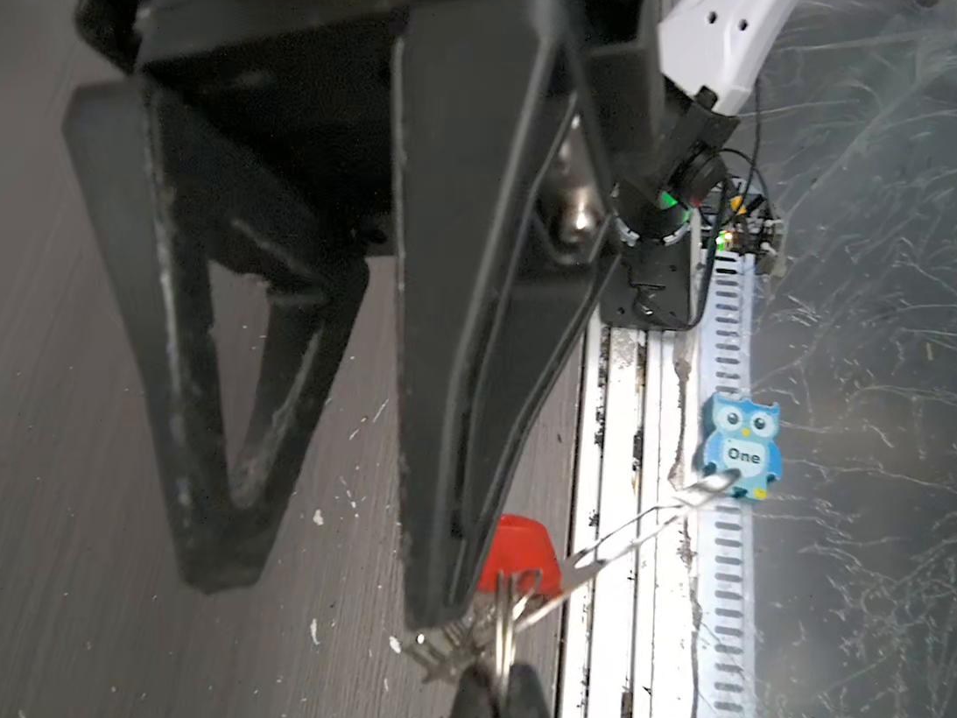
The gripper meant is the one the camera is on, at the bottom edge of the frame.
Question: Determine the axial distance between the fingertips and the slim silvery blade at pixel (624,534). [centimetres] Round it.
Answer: 27 centimetres.

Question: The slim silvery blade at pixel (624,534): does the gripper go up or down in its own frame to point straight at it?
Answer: Down.

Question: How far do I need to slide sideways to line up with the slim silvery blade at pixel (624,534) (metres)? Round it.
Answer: 0.10 metres right.

